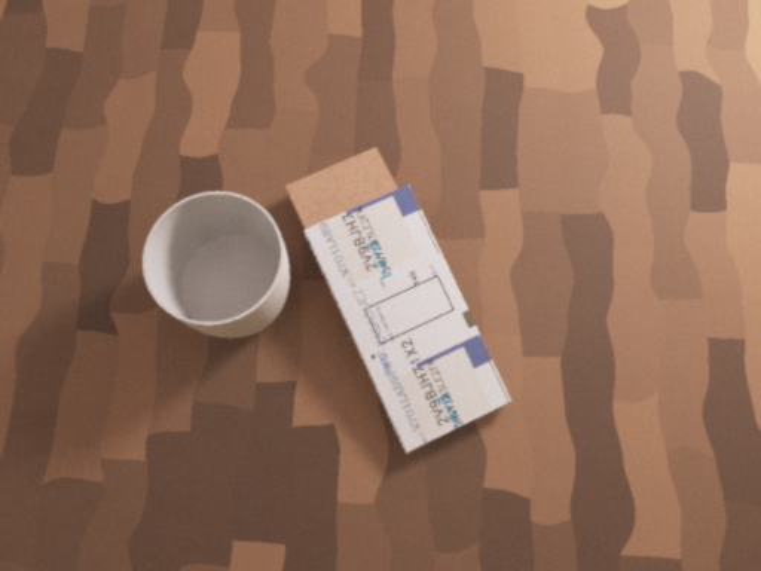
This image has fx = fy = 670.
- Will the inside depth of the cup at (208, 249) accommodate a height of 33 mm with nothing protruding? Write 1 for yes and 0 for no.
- 1
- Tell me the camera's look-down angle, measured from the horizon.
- 74°.
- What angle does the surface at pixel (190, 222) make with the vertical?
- 3°.
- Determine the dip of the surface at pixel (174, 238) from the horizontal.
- 87°.
